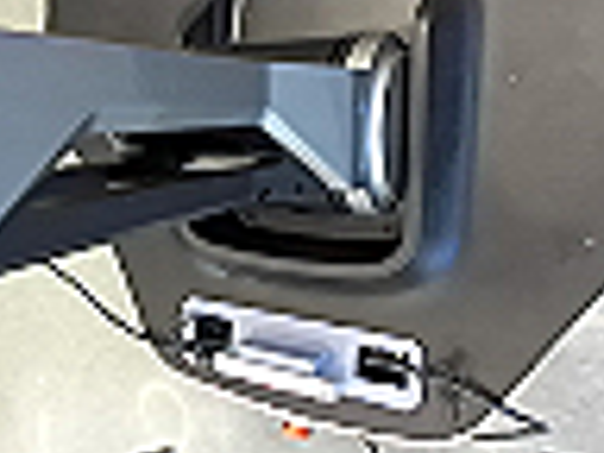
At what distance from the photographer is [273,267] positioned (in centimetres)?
44.8

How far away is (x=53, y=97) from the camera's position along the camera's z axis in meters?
0.177

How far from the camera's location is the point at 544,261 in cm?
37.3

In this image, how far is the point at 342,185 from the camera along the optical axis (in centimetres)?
33.5

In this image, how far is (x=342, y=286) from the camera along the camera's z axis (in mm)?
442

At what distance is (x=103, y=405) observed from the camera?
110.5 centimetres

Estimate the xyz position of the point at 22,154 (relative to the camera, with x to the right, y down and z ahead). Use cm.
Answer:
(-8.5, -2.2, 16.9)

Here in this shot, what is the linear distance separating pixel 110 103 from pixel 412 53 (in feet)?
0.752

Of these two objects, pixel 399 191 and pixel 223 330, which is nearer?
pixel 399 191

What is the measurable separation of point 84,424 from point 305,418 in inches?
32.82

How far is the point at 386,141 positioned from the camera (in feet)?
1.156

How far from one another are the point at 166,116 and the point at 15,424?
4.225ft

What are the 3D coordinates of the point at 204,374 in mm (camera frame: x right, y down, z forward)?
(-89, 135, 520)

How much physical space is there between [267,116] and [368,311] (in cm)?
20.2

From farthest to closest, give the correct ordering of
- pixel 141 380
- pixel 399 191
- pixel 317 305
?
1. pixel 141 380
2. pixel 317 305
3. pixel 399 191

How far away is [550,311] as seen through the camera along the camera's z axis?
37.4 centimetres

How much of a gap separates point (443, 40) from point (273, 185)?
16.1 centimetres

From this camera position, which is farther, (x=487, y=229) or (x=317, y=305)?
(x=317, y=305)

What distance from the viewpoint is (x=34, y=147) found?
6.80 inches

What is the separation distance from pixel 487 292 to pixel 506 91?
13.5 cm

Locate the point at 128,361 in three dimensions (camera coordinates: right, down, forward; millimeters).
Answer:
(-322, 252, 1053)

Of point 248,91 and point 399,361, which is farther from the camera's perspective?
point 399,361

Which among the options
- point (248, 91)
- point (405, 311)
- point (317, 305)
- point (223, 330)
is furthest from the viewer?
point (223, 330)
